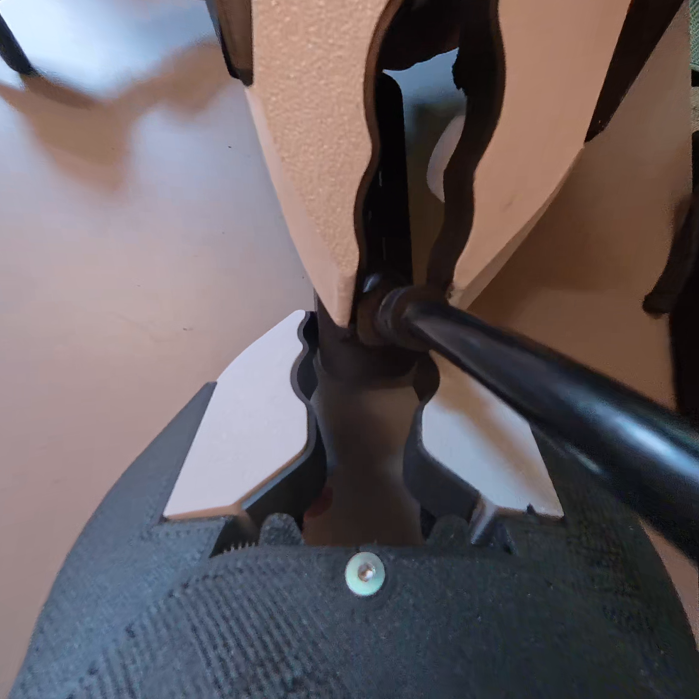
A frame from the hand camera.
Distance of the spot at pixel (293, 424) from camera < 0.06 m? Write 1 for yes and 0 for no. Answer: 0
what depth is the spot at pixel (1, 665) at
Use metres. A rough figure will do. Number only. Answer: 0.13
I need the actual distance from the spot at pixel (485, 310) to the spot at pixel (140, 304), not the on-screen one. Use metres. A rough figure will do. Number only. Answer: 0.15
